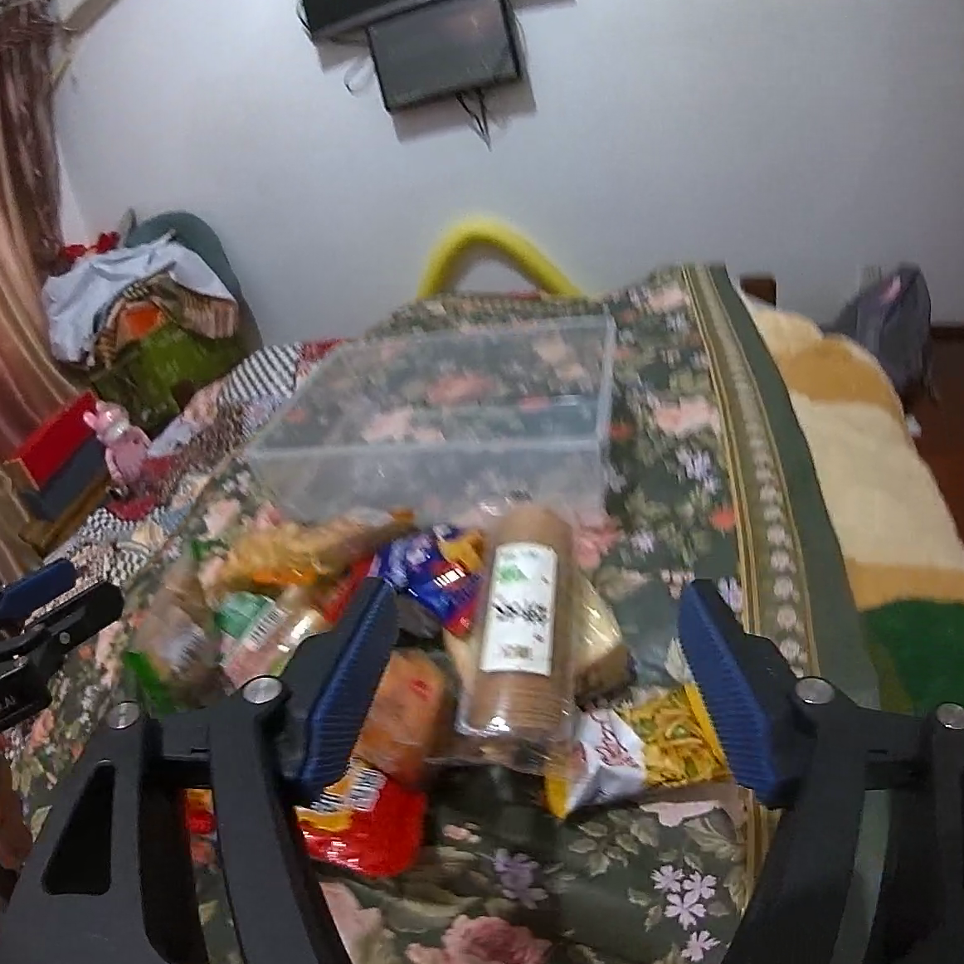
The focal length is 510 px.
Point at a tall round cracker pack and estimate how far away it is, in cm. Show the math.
Location: (519, 634)
Edges: (473, 627), (572, 644)
Span in the image = √((572 − 473)² + (644 − 627)²) = 100 px
True span ≈ 4.0 cm
Distance from the camera = focal length × true span ÷ span in the image = 510 × 4.0 ÷ 100 = 20.4 cm
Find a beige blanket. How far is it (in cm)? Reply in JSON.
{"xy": [849, 427], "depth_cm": 33.9}
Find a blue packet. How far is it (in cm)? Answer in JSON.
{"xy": [442, 568], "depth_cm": 23.6}
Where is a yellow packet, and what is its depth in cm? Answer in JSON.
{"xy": [674, 733], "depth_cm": 18.1}
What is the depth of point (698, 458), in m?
0.343
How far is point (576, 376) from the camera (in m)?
0.417
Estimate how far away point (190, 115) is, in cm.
114.5
